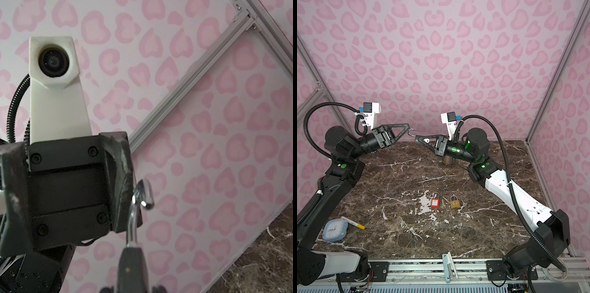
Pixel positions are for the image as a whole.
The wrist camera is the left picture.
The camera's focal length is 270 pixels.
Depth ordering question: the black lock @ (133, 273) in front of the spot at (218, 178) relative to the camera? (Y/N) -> Y.
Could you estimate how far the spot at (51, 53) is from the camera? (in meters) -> 0.201 meters.
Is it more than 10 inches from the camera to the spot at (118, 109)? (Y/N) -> Y.
